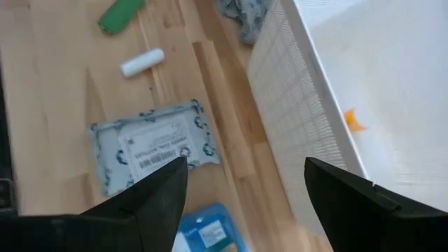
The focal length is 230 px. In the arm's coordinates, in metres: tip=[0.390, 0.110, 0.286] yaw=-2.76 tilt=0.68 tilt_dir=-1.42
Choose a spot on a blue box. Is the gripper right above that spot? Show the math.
Blue box: at (209, 231)
Where the gripper would land: (203, 186)
Error right in the image ≈ 0.008 m
Error up in the image ≈ -0.065 m
Image right, in the arm's axes = (cos(yaw), sin(yaw)) = (cos(-2.76), sin(-2.76)) = (-0.928, -0.372)
Image up, in the arm's axes = (-sin(yaw), cos(yaw)) = (0.372, -0.928)
Move = error right · image right + error up · image up = 0.008 · (-0.928, -0.372) + (-0.065) · (0.372, -0.928) = (-0.032, 0.057) m
New position = tip + move = (0.390, 0.110) + (-0.032, 0.057) = (0.358, 0.167) m
Distance to move = √((-0.032)² + 0.057²) = 0.065 m
Lined up (within 0.02 m)? 0.065 ≥ 0.02, so no
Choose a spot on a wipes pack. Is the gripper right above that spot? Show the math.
Wipes pack: at (155, 146)
Where the gripper would land: (203, 186)
Error right in the image ≈ -0.079 m
Error up in the image ≈ 0.056 m
Image right, in the arm's axes = (cos(yaw), sin(yaw)) = (cos(-2.76), sin(-2.76)) = (-0.928, -0.372)
Image up, in the arm's axes = (-sin(yaw), cos(yaw)) = (0.372, -0.928)
Move = error right · image right + error up · image up = -0.079 · (-0.928, -0.372) + 0.056 · (0.372, -0.928) = (0.094, -0.023) m
New position = tip + move = (0.390, 0.110) + (0.094, -0.023) = (0.484, 0.087) m
Distance to move = √(0.094² + (-0.023)²) = 0.097 m
Lined up (within 0.02 m)? 0.097 ≥ 0.02, so no
